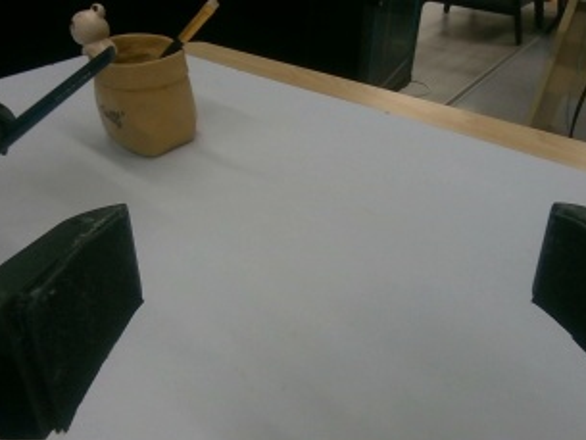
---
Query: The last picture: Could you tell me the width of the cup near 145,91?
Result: 7.5 centimetres.
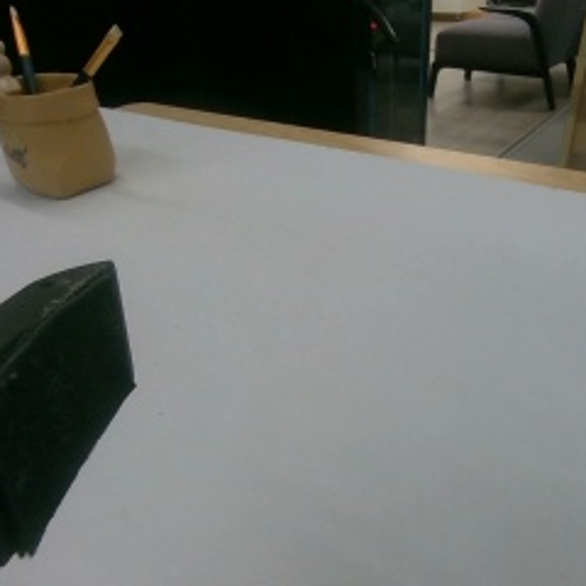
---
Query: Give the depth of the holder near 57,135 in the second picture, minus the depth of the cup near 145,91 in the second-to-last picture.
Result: 7.0 centimetres.
